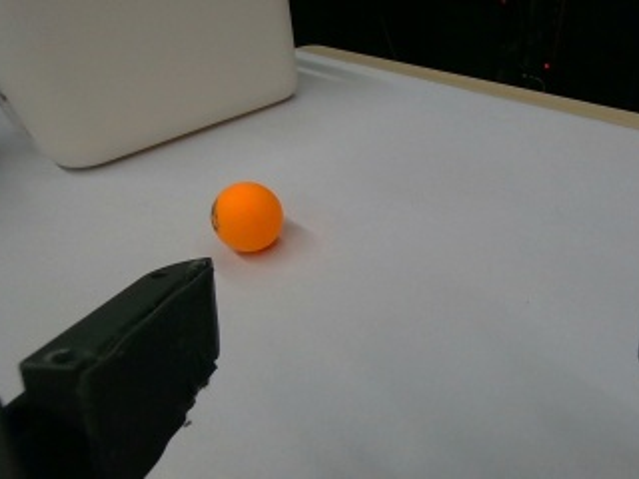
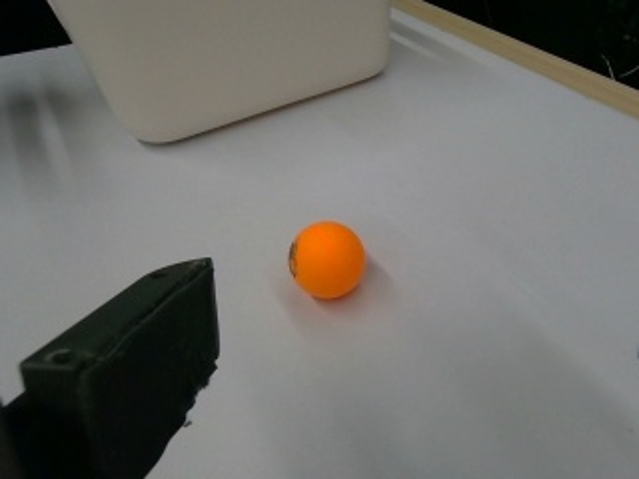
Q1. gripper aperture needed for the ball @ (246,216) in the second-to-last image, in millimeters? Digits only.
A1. 39

